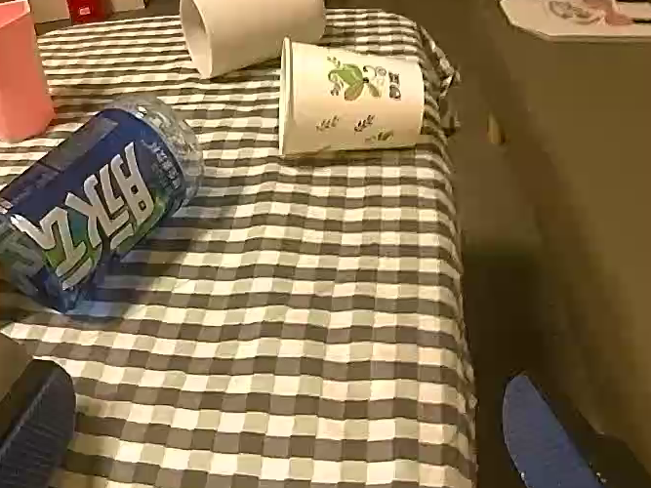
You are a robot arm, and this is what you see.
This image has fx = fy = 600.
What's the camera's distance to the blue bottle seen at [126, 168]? 286 mm
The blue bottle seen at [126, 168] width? 64 mm
